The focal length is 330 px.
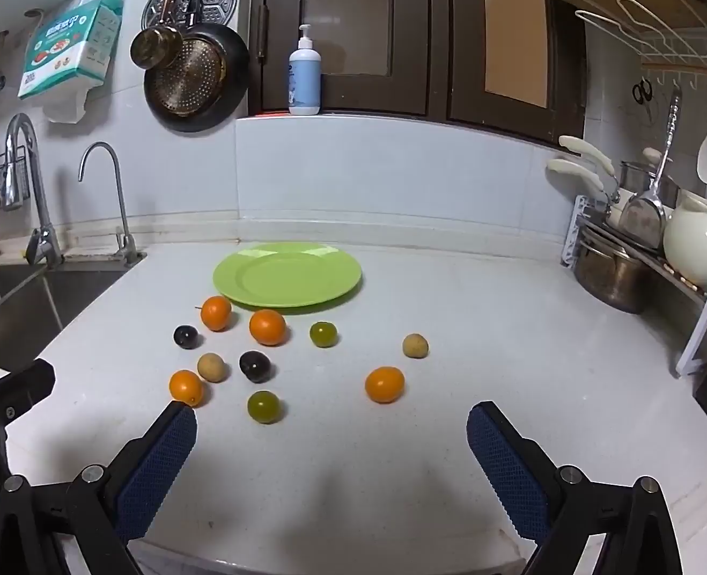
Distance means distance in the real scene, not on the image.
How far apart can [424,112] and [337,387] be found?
1.831ft

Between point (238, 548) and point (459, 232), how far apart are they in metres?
0.618

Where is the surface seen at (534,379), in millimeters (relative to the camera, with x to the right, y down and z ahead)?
(203, 99, 317)

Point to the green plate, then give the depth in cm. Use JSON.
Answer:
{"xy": [241, 279], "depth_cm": 46.6}

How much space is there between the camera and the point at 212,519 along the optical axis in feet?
0.550

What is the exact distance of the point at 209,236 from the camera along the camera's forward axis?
625 mm

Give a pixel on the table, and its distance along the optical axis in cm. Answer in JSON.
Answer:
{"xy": [434, 473], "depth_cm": 21.9}

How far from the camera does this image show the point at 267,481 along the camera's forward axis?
0.203 meters

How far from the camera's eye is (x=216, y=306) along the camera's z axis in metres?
0.350

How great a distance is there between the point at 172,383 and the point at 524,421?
12.83 inches

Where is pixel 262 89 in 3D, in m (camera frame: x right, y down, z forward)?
(-0.177, -0.404, 0.564)

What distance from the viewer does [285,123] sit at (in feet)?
1.774

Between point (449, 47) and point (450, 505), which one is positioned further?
point (449, 47)

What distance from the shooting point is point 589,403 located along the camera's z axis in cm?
28.1

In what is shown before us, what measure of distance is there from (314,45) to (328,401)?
0.649 metres

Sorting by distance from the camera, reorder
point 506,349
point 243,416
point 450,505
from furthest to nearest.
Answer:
point 506,349
point 243,416
point 450,505

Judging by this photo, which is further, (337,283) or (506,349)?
(337,283)

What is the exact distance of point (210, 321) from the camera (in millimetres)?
347

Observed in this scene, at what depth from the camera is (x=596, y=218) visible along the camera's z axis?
53.9cm
